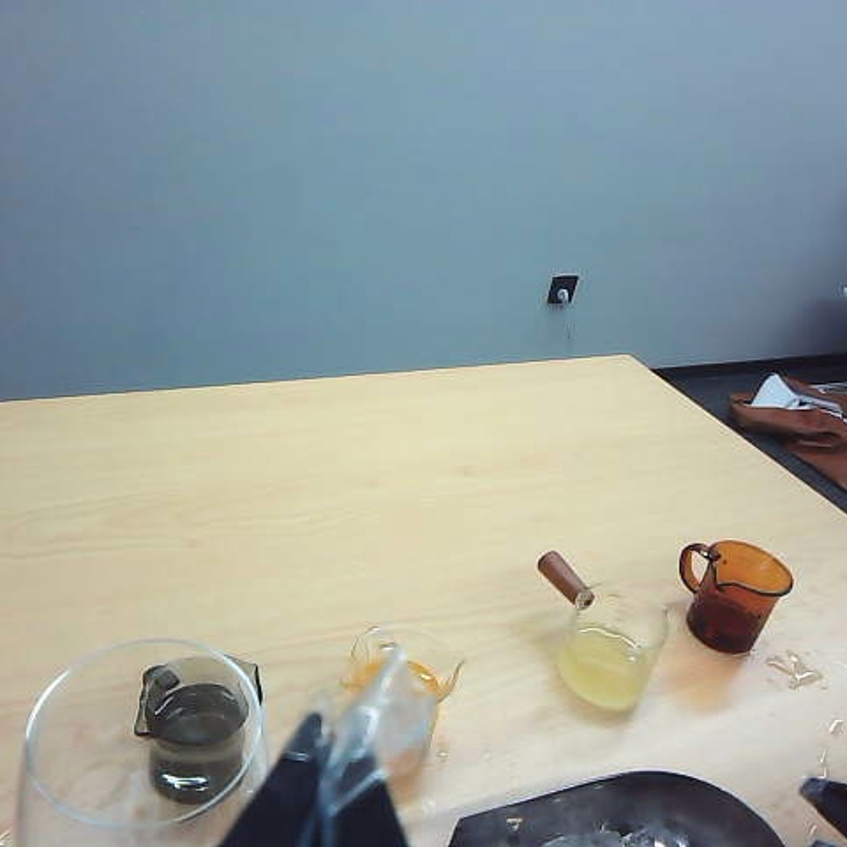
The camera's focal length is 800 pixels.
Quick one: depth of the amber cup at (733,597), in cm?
Estimated at 56.0 centimetres.
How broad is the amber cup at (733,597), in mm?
Around 73 millimetres across.
